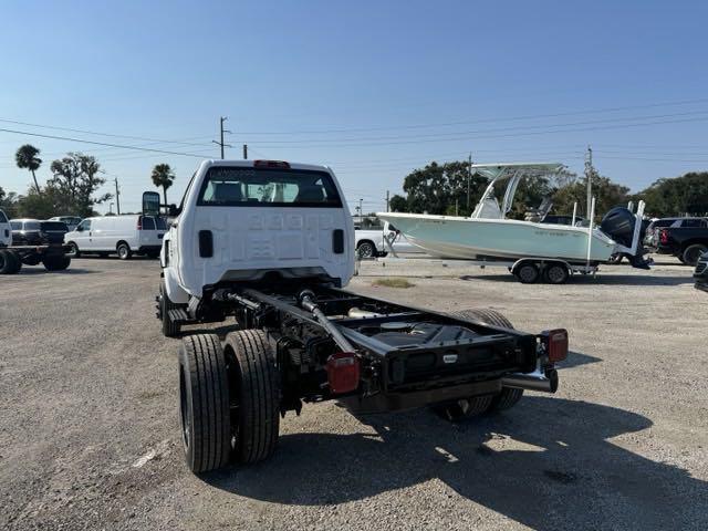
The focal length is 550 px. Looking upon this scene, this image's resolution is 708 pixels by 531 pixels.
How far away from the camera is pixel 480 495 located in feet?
11.0

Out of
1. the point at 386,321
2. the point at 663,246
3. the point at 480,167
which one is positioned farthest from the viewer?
the point at 663,246

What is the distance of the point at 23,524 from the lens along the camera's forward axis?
3.04m

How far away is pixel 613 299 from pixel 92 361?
1022 cm

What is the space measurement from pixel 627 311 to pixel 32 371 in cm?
959

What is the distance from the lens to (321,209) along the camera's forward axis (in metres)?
6.19

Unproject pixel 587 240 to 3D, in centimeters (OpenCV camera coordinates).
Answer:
(645, -69, 1509)

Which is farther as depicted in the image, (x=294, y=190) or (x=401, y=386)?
(x=294, y=190)

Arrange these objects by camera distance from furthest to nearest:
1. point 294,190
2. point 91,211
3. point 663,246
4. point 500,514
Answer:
1. point 91,211
2. point 663,246
3. point 294,190
4. point 500,514

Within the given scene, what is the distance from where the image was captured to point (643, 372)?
6.04 metres

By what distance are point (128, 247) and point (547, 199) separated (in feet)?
58.7

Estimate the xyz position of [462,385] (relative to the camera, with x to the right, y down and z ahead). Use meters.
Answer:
(0.67, 0.74, 3.38)

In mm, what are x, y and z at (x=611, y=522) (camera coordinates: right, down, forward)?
(1433, 1433, 3047)

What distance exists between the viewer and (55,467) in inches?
148

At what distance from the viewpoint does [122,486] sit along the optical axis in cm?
349

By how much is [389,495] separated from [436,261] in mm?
13887

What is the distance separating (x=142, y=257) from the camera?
2627cm

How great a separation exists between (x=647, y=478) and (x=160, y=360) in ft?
17.3

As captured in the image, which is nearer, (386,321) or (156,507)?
(156,507)

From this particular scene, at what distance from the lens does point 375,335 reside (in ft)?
13.1

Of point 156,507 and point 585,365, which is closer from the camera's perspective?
point 156,507

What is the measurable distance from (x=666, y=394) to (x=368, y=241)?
20082 millimetres

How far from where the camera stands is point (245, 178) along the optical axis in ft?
19.7
